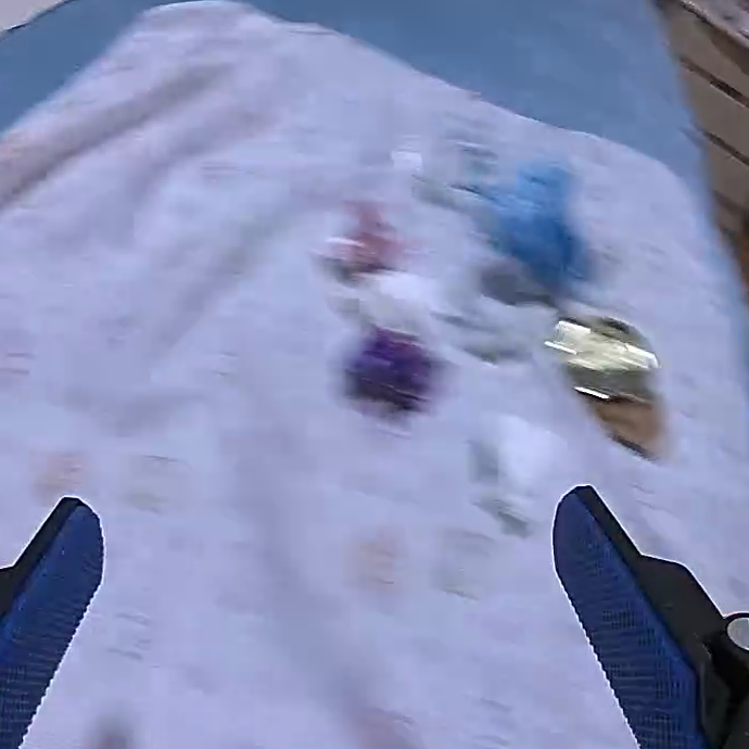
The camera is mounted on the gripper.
(1) If the aim is to nudge the shiny gold wrapper located at (602,351) so it ends up nearer the purple wrapper located at (388,369), should the gripper contact the shiny gold wrapper located at (602,351) on its right or left side from the camera's perspective? Answer in JSON.
Solution: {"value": "right"}
(2) If the shiny gold wrapper located at (602,351) stays put and the purple wrapper located at (388,369) is nudged so they separate, which way is the purple wrapper located at (388,369) nudged, left or right, as the camera sees it? Answer in JSON.
Solution: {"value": "left"}
